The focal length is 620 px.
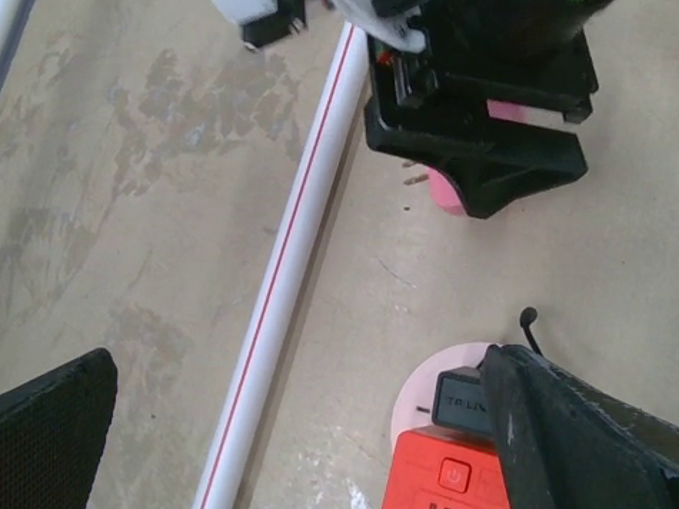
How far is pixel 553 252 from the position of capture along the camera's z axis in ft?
1.180

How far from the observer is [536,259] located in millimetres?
363

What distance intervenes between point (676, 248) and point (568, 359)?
3.36 inches

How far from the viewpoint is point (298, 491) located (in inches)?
15.25

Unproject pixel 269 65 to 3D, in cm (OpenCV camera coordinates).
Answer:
(-5.3, -14.4, 46.7)

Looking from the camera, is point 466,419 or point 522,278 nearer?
point 466,419

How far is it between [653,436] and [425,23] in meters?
0.171

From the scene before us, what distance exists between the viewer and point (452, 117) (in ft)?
0.769

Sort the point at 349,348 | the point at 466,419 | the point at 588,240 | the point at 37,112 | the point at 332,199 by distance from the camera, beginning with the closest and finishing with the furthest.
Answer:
the point at 466,419 < the point at 588,240 < the point at 349,348 < the point at 332,199 < the point at 37,112

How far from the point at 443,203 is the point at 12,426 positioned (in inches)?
12.01

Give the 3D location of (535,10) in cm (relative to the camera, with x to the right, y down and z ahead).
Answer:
(6.5, -8.1, 20.4)

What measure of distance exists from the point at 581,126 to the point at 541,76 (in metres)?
0.149

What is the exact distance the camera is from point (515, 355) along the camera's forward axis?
146mm

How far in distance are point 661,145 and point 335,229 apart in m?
0.204

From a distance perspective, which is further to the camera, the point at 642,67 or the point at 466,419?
the point at 642,67

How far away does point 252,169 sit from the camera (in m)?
0.453

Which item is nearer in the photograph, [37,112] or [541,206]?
[541,206]

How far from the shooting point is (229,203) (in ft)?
1.488

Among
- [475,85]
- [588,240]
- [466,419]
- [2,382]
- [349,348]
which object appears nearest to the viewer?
[475,85]

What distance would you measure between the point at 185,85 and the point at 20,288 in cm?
22.0

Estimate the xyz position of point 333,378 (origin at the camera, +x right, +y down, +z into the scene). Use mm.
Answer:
(-4, 79, 394)

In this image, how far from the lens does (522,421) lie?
13.3cm

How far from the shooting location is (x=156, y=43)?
1.698 ft
